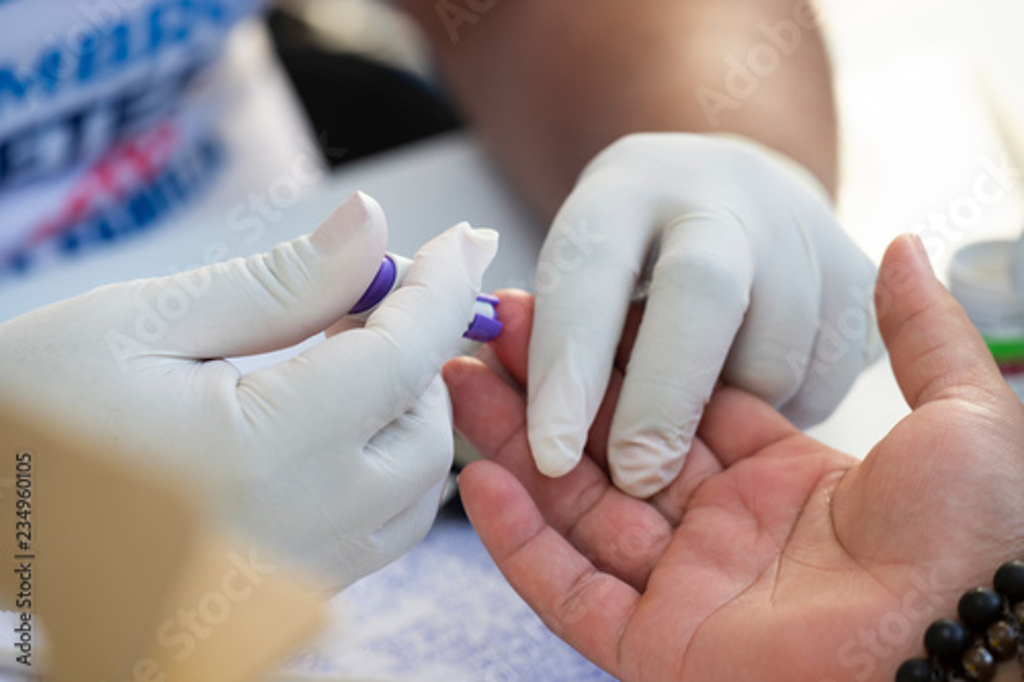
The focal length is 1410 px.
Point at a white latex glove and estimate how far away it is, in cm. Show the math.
Position in the image: (701, 297)
Endpoints: (529, 412), (828, 203)
Size in the image = sqrt((828 - 529)^2 + (412 - 203)^2) = 365 px
True size: about 8.7 cm
Distance = focal length * true size / size in the image = 1410 * 8.7 / 365 = 33.6 cm
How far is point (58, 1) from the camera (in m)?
0.381
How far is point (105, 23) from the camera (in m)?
0.389
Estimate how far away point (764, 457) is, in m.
0.323
